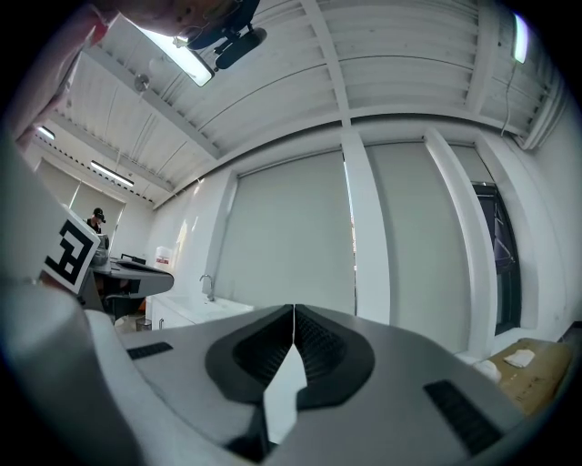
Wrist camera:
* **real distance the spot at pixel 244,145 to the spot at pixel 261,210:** 1040 mm
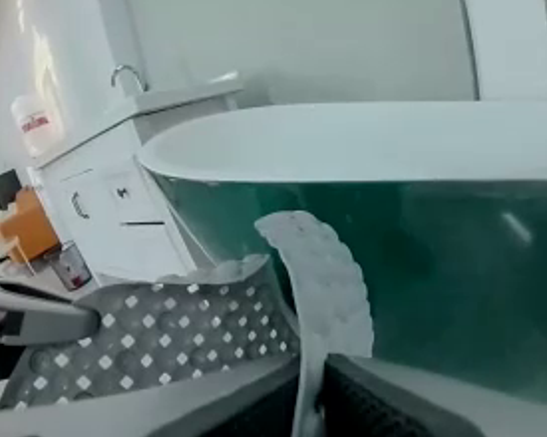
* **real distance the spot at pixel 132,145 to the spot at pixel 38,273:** 2403 mm
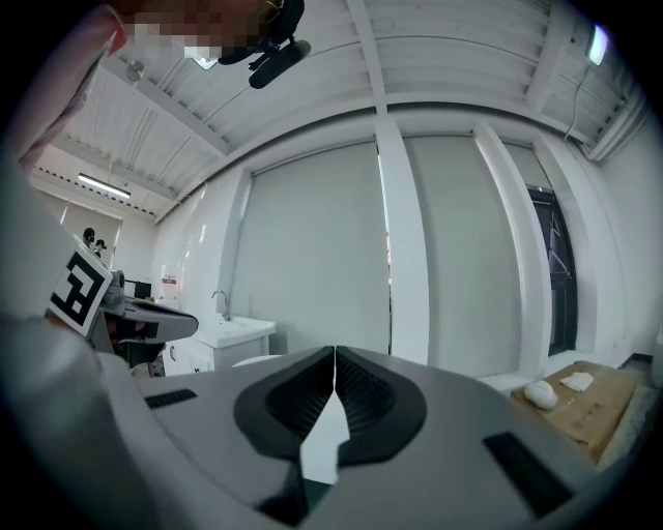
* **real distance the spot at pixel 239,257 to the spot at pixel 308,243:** 858 mm
